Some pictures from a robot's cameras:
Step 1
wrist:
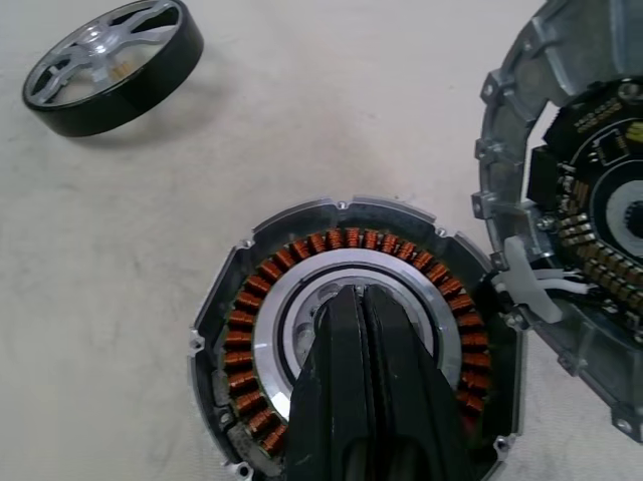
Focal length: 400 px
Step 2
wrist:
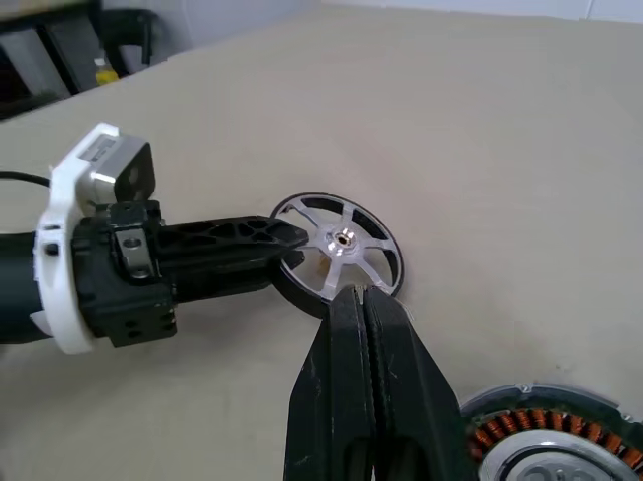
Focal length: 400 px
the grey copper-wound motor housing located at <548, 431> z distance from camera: 14 centimetres.
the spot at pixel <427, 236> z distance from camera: 25 centimetres.
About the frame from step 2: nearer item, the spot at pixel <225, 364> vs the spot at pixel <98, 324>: The spot at pixel <98, 324>.
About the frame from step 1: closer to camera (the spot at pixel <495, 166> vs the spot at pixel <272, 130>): The spot at pixel <495, 166>.
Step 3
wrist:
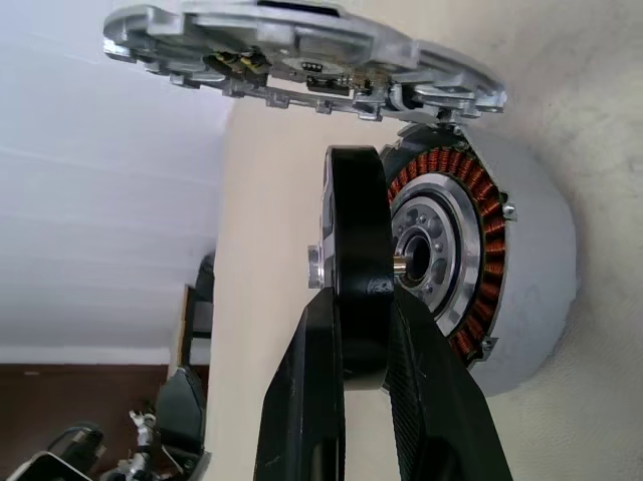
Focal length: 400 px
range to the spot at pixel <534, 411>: 11 centimetres.
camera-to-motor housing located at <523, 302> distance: 10 centimetres.
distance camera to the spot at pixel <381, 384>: 10 centimetres.
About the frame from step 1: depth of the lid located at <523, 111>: 9 centimetres.
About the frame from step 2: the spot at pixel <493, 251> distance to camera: 24 centimetres.
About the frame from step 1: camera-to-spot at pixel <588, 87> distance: 7 centimetres.
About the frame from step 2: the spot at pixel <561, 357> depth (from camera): 18 centimetres.
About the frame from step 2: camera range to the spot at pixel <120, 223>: 15 centimetres.
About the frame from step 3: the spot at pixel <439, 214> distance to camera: 13 centimetres.
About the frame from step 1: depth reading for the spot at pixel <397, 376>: 7 centimetres.
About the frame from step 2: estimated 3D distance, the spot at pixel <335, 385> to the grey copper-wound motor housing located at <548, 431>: 12 centimetres.
